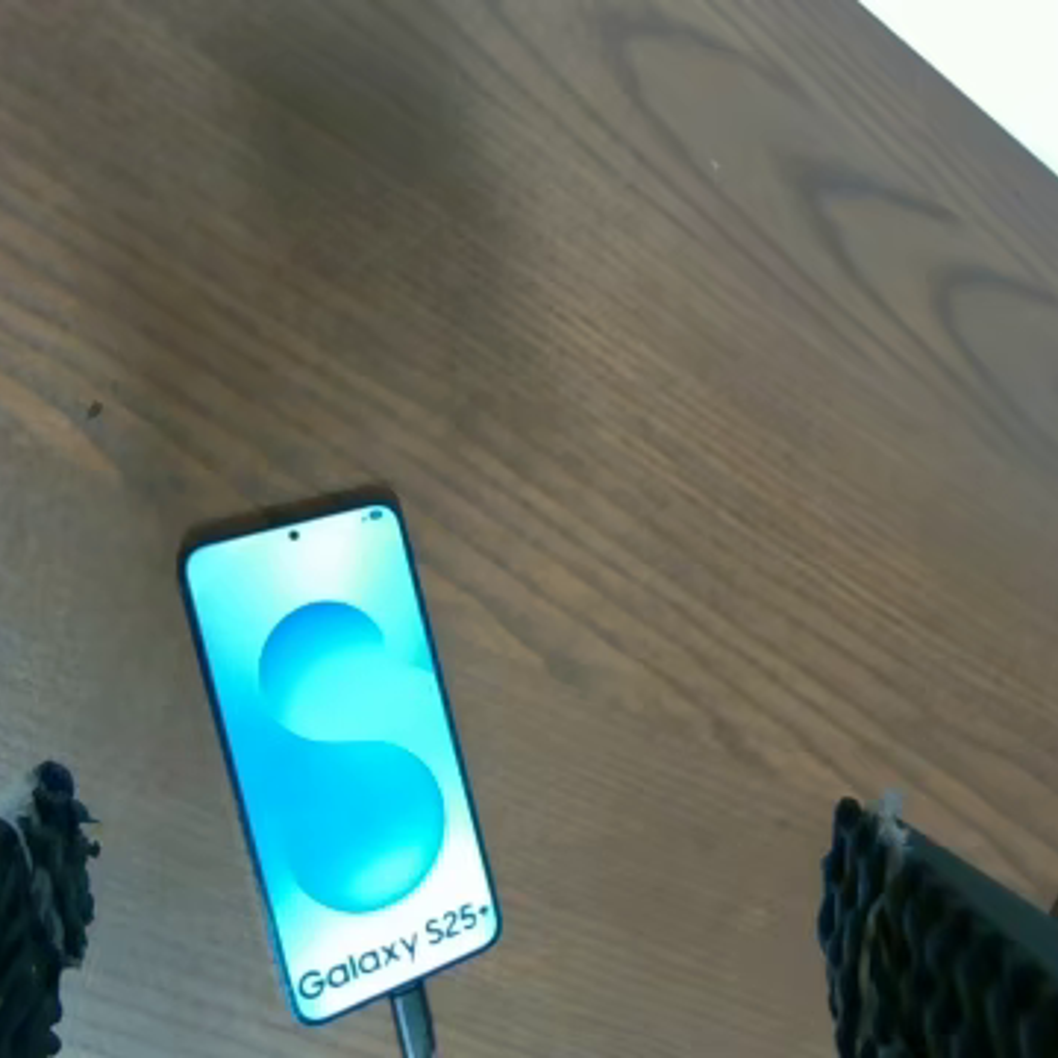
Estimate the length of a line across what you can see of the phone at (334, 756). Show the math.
True size ≈ 7.3 cm
Edges: (233, 782), (453, 727)
Size in pixels = √((453 − 233)² + (782 − 727)²) = 227 px
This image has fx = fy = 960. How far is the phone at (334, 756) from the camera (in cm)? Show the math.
Distance = focal length × true size / size in pixels = 960 × 7.3 / 227 = 30.9 cm
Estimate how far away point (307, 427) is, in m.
0.32
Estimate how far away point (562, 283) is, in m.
0.36
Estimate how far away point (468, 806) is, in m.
0.32
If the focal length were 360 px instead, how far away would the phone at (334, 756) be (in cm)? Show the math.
Distance = focal length × true size / size in pixels = 360 × 7.3 / 227 = 11.6 cm
